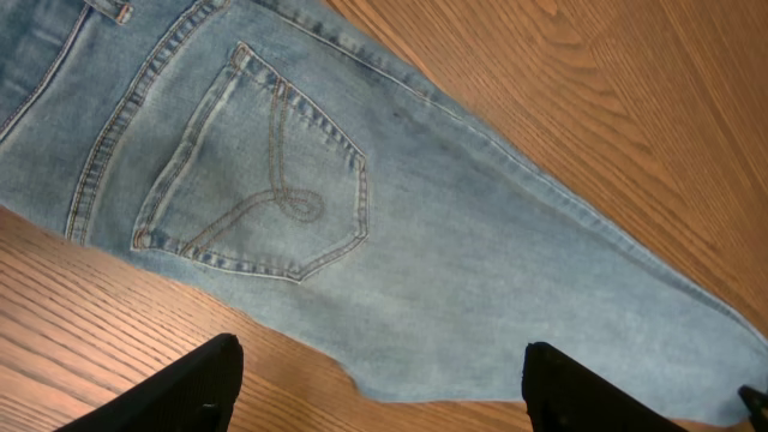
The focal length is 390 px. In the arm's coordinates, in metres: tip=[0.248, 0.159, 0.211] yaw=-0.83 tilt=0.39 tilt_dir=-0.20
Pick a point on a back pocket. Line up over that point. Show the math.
Back pocket: pixel (255, 209)
Where the gripper would land: (291, 197)
Error right in the picture ≈ -0.028 m
Error up in the picture ≈ -0.007 m
Picture right, in the arm's axes = (cos(yaw), sin(yaw)) = (cos(-0.83), sin(-0.83)) = (0.675, -0.738)
Picture up, in the arm's axes = (-sin(yaw), cos(yaw)) = (0.738, 0.675)
Move = error right × picture right + error up × picture up = -0.028 × (0.675, -0.738) + (-0.007) × (0.738, 0.675) = (-0.024, 0.016) m
Target = tip + move = (0.248, 0.159) + (-0.024, 0.016) = (0.224, 0.175) m
Length of the move = √((-0.024)² + 0.016²) = 0.029 m
Already lined up (within 0.02 m)? 0.029 ≥ 0.02, so no
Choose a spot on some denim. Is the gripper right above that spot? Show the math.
Denim: pixel (233, 148)
Where the gripper would land: (291, 197)
Error right in the picture ≈ -0.040 m
Error up in the picture ≈ 0.039 m
Picture right, in the arm's axes = (cos(yaw), sin(yaw)) = (cos(-0.83), sin(-0.83)) = (0.675, -0.738)
Picture up, in the arm's axes = (-sin(yaw), cos(yaw)) = (0.738, 0.675)
Move = error right × picture right + error up × picture up = -0.040 × (0.675, -0.738) + 0.039 × (0.738, 0.675) = (0.002, 0.056) m
Target = tip + move = (0.248, 0.159) + (0.002, 0.056) = (0.250, 0.215) m
Length of the move = √(0.002² + 0.056²) = 0.056 m
Lined up (within 0.02 m)? 0.056 ≥ 0.02, so no
